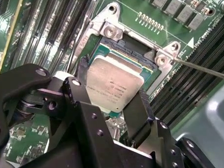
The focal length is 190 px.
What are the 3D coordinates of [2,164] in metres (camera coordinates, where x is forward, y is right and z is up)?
(0.059, -0.036, -0.026)

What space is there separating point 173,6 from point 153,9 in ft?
0.043

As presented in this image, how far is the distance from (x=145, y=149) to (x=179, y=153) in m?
0.019

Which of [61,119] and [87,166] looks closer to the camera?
[87,166]

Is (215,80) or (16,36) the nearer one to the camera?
(16,36)

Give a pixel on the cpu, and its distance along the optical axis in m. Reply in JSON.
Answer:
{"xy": [114, 84], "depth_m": 0.147}

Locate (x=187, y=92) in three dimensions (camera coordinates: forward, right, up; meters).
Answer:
(0.176, 0.067, -0.007)

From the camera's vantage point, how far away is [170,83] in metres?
0.170

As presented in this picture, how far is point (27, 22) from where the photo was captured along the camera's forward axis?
0.131 m

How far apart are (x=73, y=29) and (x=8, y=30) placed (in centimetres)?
4.6

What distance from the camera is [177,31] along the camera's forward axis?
14.9 cm

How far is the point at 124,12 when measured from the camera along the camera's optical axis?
13.8cm

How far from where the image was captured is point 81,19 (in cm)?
13.6

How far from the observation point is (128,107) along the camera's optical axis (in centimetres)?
15.4

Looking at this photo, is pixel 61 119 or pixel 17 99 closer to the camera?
pixel 17 99

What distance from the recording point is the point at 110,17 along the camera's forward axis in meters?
0.136

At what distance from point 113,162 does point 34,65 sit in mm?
71

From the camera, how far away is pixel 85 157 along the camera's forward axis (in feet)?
0.225
